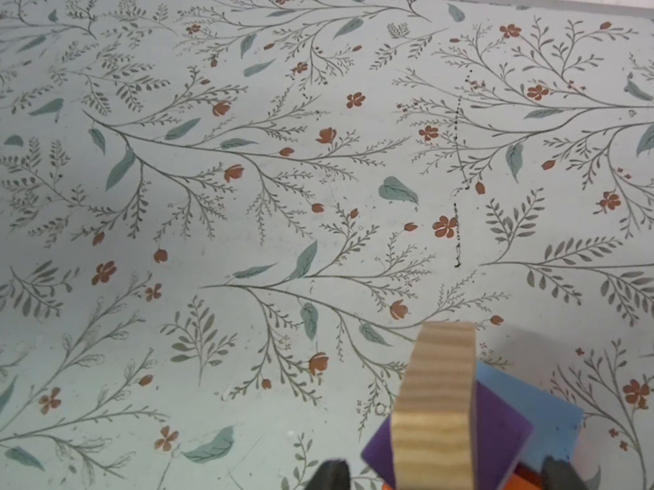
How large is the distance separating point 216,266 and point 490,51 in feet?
0.865

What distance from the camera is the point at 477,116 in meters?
0.323

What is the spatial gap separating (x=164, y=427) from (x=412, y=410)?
0.778 ft

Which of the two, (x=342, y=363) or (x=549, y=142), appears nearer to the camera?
(x=342, y=363)

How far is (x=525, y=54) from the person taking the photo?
13.34 inches

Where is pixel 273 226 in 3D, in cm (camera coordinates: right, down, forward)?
(-3.2, -1.2, 33.3)

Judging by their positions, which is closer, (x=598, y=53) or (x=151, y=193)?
(x=598, y=53)

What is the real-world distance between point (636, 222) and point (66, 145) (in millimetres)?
457

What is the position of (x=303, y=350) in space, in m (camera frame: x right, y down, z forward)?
(-0.010, 0.058, 0.278)

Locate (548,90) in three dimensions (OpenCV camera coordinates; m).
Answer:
(0.169, -0.112, 0.313)

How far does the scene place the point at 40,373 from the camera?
333 millimetres

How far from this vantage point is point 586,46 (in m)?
0.323

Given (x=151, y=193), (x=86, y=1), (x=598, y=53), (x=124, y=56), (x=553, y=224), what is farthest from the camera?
(x=86, y=1)

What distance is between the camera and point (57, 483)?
0.291 meters

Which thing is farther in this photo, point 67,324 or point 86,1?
point 86,1

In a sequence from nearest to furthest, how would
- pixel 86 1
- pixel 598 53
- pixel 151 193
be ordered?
1. pixel 598 53
2. pixel 151 193
3. pixel 86 1

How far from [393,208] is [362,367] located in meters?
0.103

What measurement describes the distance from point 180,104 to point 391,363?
0.979ft

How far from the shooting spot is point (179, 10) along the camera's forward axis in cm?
52.0

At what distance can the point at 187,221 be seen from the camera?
1.180ft

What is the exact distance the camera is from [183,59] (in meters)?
0.471

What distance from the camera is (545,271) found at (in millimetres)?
247

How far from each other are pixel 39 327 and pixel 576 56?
42.4 cm
